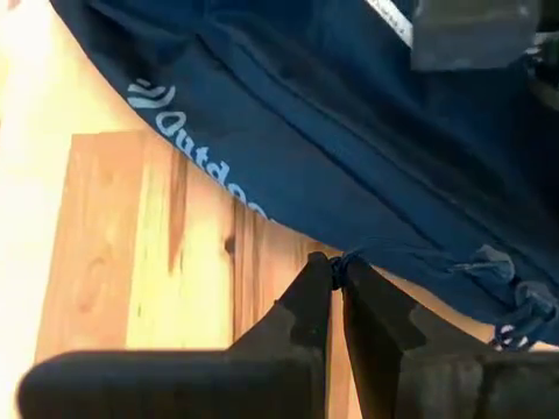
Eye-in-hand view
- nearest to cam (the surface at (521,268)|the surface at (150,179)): the surface at (521,268)
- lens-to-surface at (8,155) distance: 22.7 centimeters
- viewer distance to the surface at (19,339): 19.4 centimeters
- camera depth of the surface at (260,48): 20.2 centimeters
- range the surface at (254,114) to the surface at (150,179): 6.8 centimeters
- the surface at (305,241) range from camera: 19.5 centimeters
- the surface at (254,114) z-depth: 20.0 centimeters
